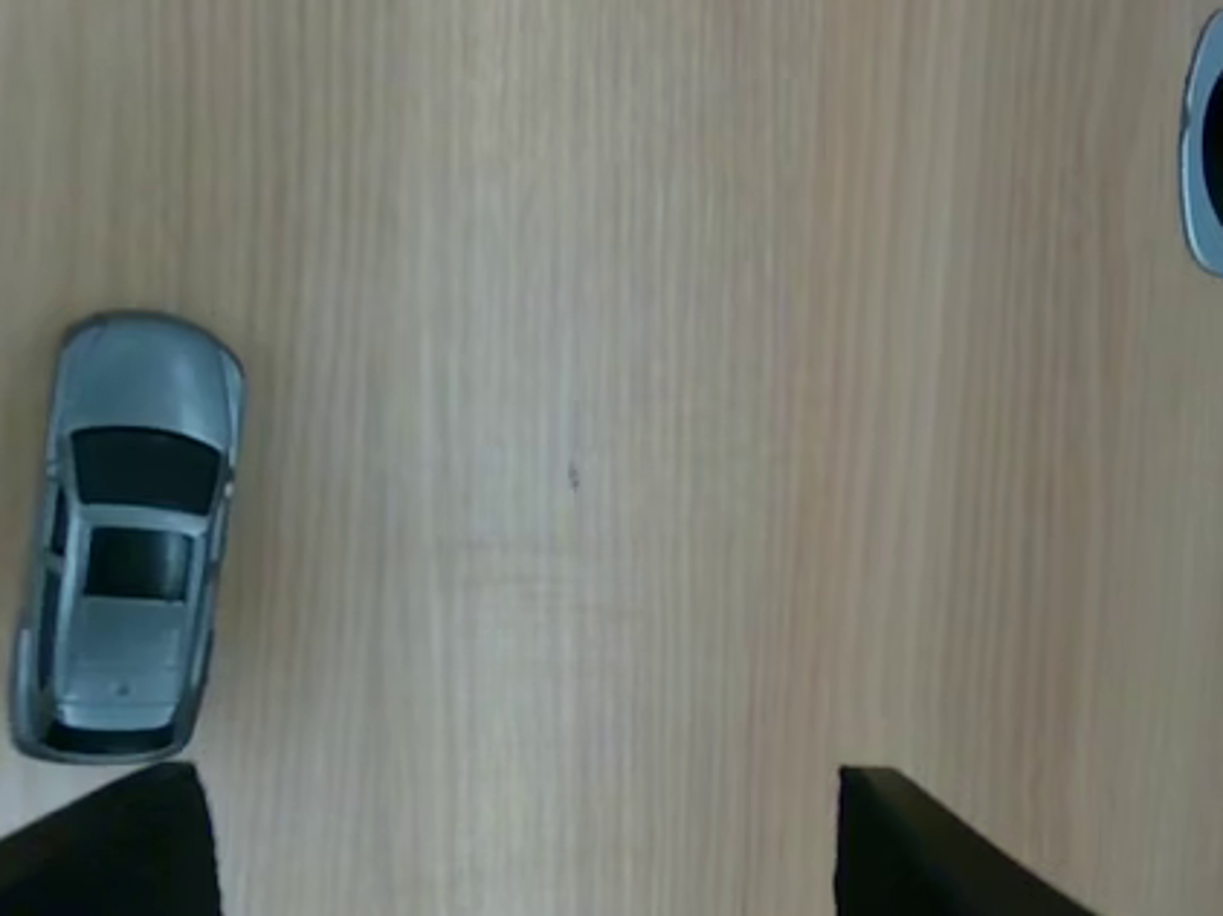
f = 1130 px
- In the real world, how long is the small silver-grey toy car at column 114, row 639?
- 2.5 in
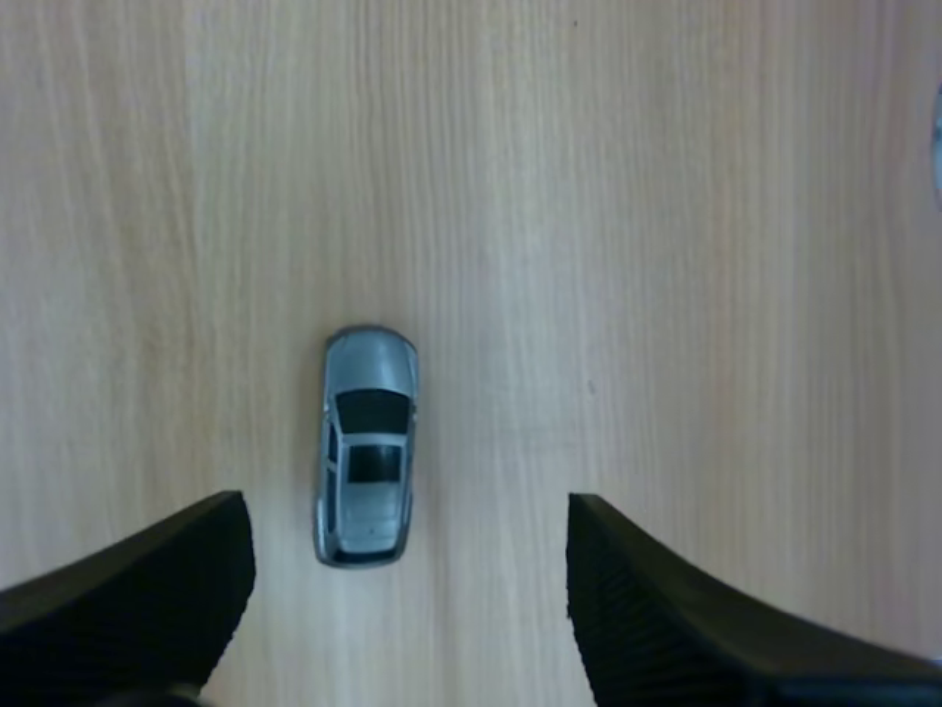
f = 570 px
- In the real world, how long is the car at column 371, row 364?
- 2.5 in
